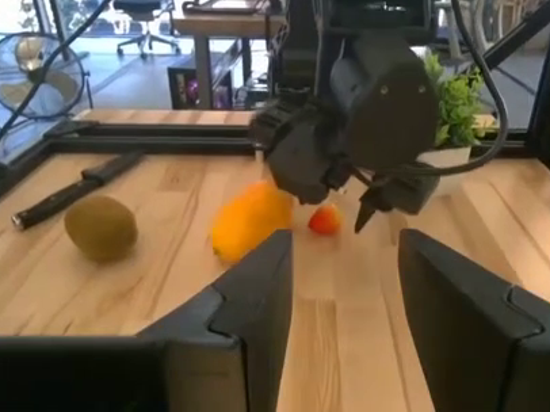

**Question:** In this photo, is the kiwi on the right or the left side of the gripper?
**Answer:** left

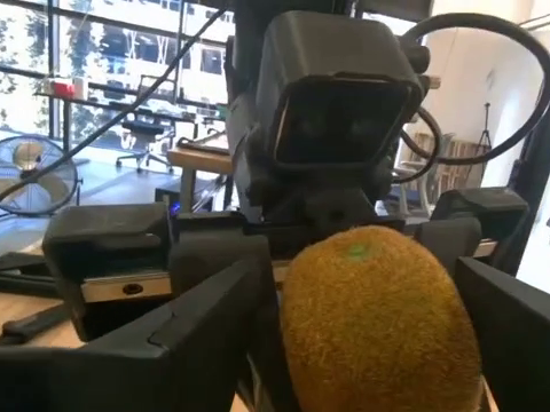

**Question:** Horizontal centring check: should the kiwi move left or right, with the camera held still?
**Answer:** left

